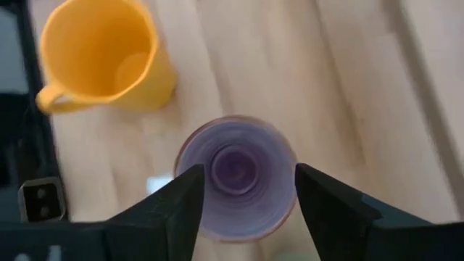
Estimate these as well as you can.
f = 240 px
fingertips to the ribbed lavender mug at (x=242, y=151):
2 inches
